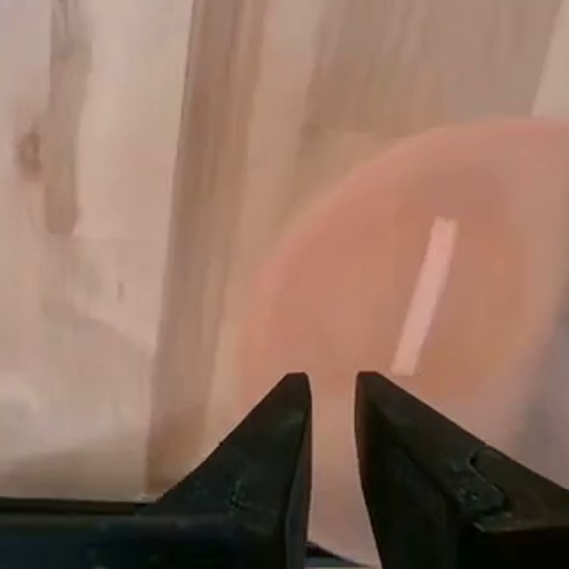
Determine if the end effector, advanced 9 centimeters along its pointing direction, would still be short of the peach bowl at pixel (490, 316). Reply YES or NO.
YES
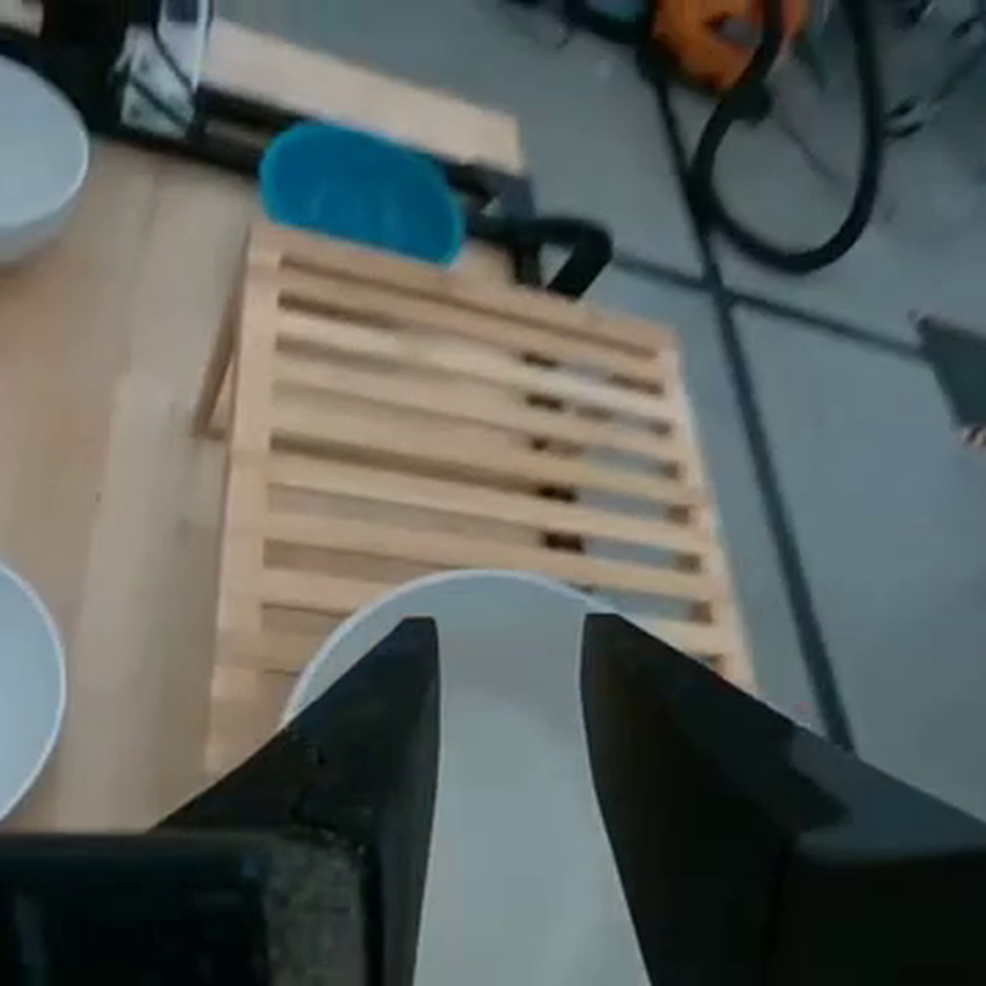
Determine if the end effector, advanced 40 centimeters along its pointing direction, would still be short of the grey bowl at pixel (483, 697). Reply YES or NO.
NO
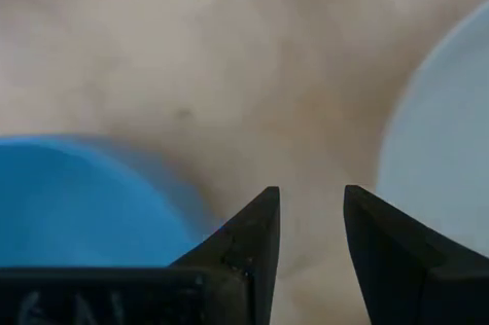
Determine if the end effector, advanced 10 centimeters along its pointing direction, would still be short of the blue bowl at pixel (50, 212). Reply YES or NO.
NO
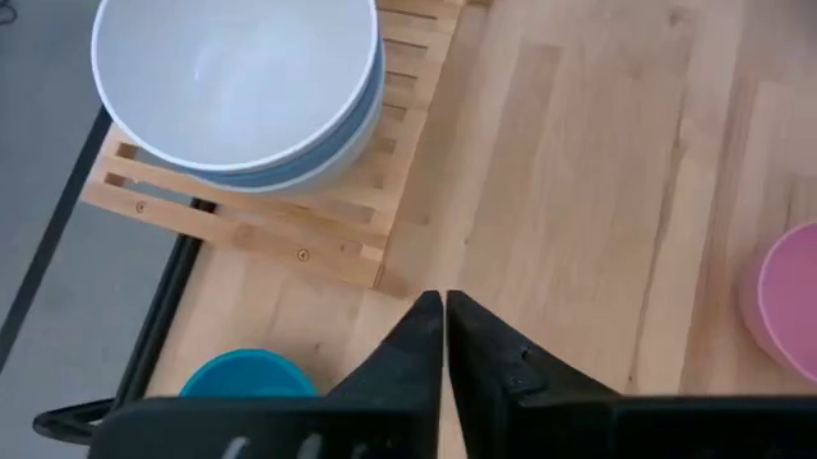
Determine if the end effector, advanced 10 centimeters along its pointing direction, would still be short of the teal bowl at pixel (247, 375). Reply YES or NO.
YES
